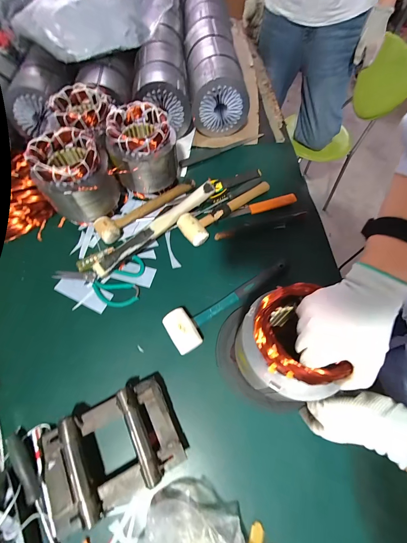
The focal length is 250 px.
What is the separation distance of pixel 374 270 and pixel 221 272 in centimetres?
31.3

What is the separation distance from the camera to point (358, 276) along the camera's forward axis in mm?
281

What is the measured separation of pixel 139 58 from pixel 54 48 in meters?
0.216

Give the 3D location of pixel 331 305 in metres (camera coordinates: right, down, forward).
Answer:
(0.140, 0.037, 0.270)

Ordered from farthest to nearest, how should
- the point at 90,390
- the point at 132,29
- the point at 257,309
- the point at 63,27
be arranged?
1. the point at 132,29
2. the point at 63,27
3. the point at 90,390
4. the point at 257,309

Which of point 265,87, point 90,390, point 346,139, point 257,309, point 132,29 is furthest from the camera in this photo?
point 346,139

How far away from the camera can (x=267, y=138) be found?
73.3 centimetres

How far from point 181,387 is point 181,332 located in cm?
10.4

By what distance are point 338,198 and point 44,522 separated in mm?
1990

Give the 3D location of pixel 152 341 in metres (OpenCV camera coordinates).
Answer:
(-0.098, 0.135, 0.478)

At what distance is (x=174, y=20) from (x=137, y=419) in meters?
1.129

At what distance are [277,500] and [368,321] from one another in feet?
1.087

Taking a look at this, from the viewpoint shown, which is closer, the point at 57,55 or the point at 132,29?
the point at 57,55

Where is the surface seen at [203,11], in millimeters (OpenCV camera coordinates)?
(-1, -842, 797)

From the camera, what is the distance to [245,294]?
498 mm

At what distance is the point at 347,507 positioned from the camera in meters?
0.374

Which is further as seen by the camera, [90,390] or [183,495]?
[90,390]

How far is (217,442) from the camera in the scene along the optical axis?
42.2 cm

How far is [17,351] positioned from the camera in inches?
18.20

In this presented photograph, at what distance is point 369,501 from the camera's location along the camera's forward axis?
0.378 m

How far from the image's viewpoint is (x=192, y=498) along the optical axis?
0.381 meters

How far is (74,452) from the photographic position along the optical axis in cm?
36.3
